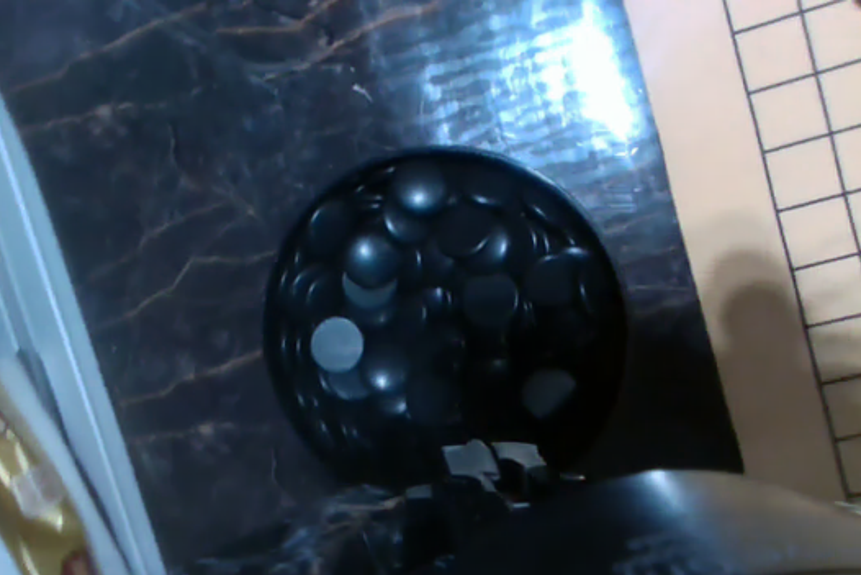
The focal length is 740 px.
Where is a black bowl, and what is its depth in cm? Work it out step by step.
Position in the image: (442, 251)
Edges: (264, 335), (621, 294)
Apparent size = sqrt((621 - 264)^2 + (335 - 294)^2) = 359 px
Actual size ≈ 12.6 cm
Depth = focal length * actual size / apparent size = 740 * 12.6 / 359 = 26.0 cm
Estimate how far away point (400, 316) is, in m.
0.272
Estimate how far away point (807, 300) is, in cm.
28.1
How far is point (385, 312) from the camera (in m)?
0.272
